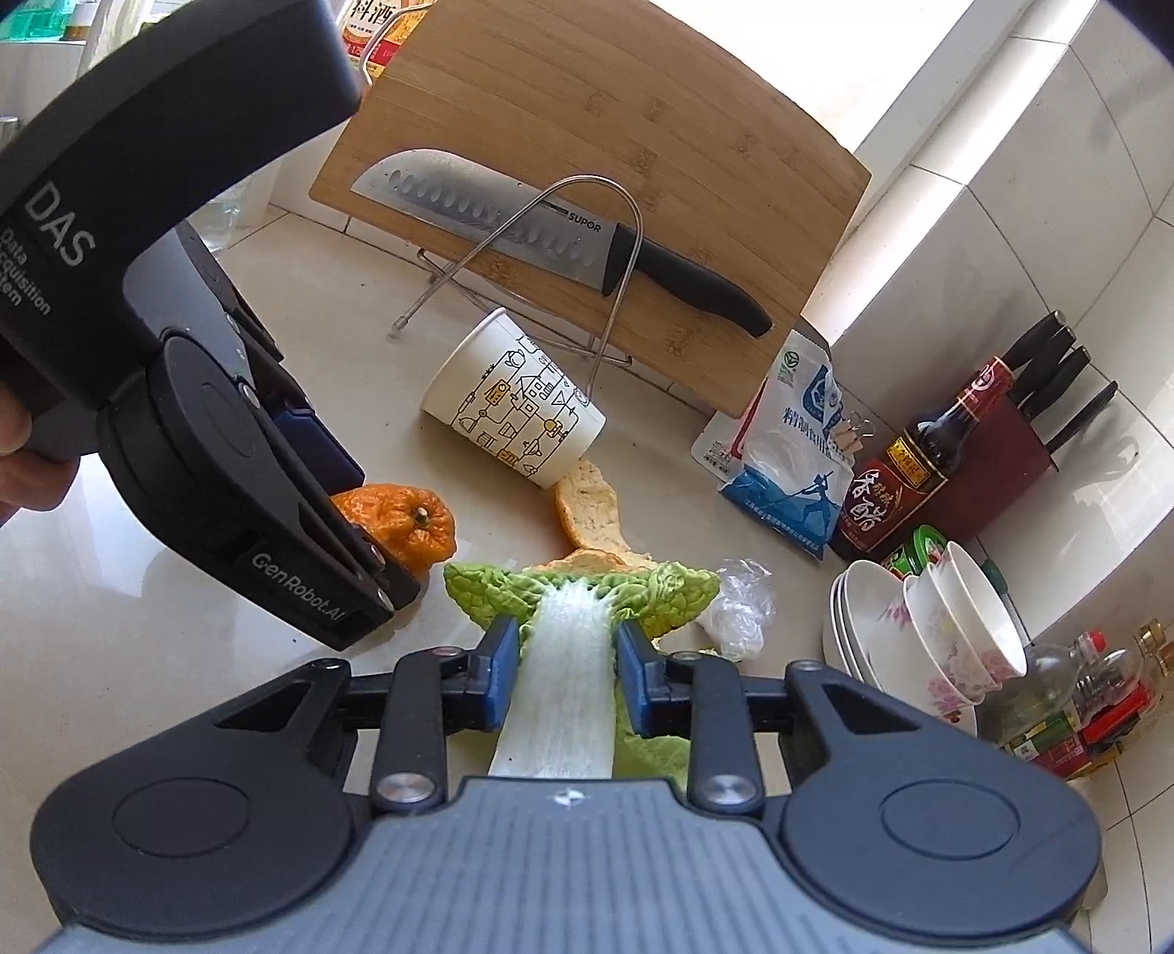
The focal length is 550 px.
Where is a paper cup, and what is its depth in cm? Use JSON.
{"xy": [499, 392], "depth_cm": 26.5}
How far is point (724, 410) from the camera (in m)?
0.406
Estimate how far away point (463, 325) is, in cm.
39.2
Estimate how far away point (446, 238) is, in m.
0.320
